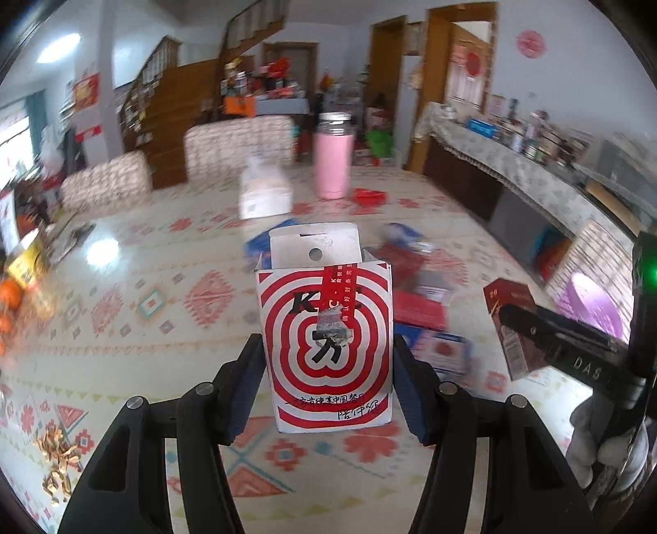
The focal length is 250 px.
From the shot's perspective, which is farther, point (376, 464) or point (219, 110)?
point (219, 110)

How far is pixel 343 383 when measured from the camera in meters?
0.100

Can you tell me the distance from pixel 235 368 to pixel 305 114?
3.092m

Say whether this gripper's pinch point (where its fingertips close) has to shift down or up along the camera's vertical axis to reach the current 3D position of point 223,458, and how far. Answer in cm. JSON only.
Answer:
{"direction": "down", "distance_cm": 13.4}

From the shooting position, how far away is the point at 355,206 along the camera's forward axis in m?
0.512

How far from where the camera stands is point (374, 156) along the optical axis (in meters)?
2.896

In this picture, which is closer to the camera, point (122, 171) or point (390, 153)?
point (122, 171)

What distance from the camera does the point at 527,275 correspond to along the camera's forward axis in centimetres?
38.2

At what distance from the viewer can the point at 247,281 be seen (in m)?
0.339

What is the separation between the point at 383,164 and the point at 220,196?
2836 mm

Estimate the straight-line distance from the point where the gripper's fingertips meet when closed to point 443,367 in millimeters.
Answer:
157

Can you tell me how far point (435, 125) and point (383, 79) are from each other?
223.1cm

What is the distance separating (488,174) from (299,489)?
4.952 feet

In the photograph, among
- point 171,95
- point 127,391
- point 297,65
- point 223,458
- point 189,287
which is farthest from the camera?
point 297,65

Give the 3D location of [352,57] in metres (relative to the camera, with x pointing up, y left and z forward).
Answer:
(3.932, -0.470, 3.326)

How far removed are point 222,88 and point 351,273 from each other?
3.009 m

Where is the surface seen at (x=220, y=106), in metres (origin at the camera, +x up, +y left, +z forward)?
(1.718, 1.094, 2.009)

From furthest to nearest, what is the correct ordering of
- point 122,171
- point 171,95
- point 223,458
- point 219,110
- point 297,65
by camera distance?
point 297,65 → point 171,95 → point 219,110 → point 122,171 → point 223,458

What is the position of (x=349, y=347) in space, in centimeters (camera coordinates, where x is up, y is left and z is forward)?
(-3.1, -0.9, 10.1)

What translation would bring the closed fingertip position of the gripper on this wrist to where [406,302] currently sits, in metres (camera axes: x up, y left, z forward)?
(0.001, -0.089, 0.143)

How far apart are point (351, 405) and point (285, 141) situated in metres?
0.950

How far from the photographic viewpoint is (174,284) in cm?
32.5

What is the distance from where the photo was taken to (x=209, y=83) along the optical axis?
250.0 centimetres

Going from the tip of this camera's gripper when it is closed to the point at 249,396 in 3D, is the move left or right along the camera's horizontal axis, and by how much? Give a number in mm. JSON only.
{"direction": "left", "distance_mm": 28}

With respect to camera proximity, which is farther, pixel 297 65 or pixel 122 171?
pixel 297 65

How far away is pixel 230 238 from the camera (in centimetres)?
41.1

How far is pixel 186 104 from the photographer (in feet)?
8.322
